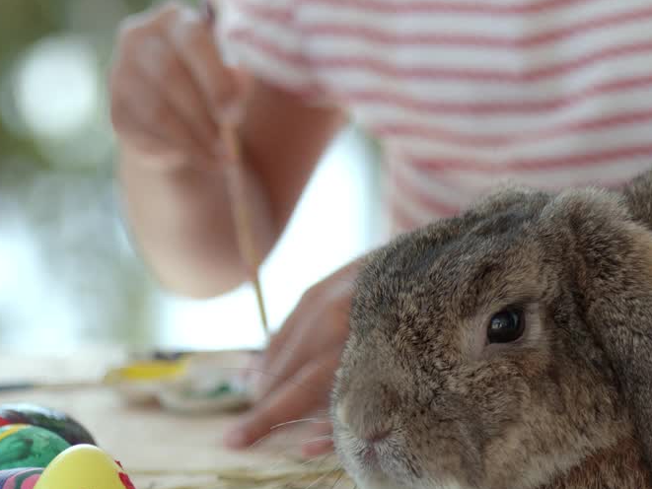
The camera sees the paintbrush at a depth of 877 millimetres.
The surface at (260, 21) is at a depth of 951 millimetres.
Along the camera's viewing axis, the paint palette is 893 millimetres out.
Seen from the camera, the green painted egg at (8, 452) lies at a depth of 617 millimetres.
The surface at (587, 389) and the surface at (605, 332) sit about 19 millimetres from each other.
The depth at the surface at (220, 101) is 876 millimetres.
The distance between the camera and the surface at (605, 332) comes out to 559 millimetres.
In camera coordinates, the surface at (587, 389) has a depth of 558 millimetres.
